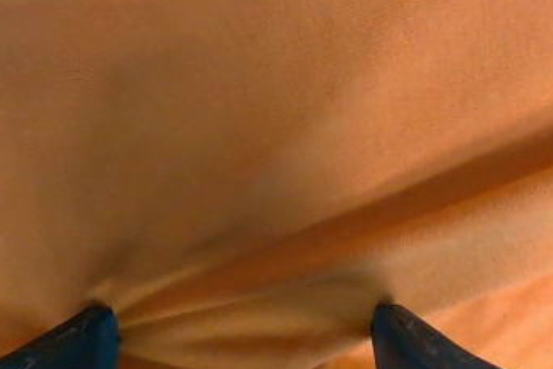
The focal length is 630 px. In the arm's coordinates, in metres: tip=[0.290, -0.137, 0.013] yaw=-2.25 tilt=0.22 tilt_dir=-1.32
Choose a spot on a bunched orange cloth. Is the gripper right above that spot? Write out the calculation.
Bunched orange cloth: at (276, 92)
Where the gripper would land: (239, 313)
Error right in the image ≈ 0.009 m
Error up in the image ≈ 0.055 m
Image right, in the arm's axes = (cos(yaw), sin(yaw)) = (cos(-2.25), sin(-2.25)) = (-0.628, -0.778)
Image up, in the arm's axes = (-sin(yaw), cos(yaw)) = (0.778, -0.628)
Move = error right × image right + error up × image up = 0.009 × (-0.628, -0.778) + 0.055 × (0.778, -0.628) = (0.037, -0.042) m
Target = tip + move = (0.290, -0.137) + (0.037, -0.042) = (0.327, -0.179) m
Length of the move = √(0.037² + (-0.042)²) = 0.056 m
Lined up (within 0.02 m)? 0.056 ≥ 0.02, so no
